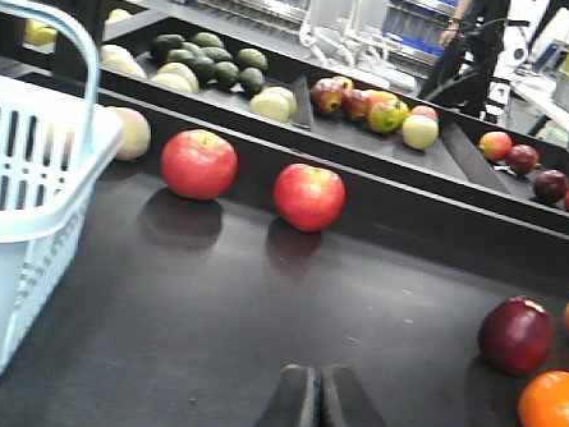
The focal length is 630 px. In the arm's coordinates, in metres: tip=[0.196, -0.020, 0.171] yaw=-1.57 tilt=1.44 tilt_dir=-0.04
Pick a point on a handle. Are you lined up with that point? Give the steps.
Handle: pixel (1, 1)
Going straight down, the gripper lands: below the picture
Gap right in the picture ≈ -0.197 m
Gap up in the picture ≈ 0.348 m
Picture right, in the arm's axes = (cos(yaw), sin(yaw)) = (cos(-1.57), sin(-1.57)) = (0.001, -1.000)
Picture up, in the arm's axes = (-sin(yaw), cos(yaw)) = (1.000, 0.001)
Move = gap right × picture right + gap up × picture up = -0.197 × (0.001, -1.000) + 0.348 × (1.000, 0.001) = (0.348, 0.197) m
New position = tip + move = (0.196, -0.020) + (0.348, 0.197) = (0.544, 0.177) m
Length of the move = √(0.348² + 0.197²) = 0.400 m
Lined up (within 0.02 m)? 0.400 ≥ 0.02, so no
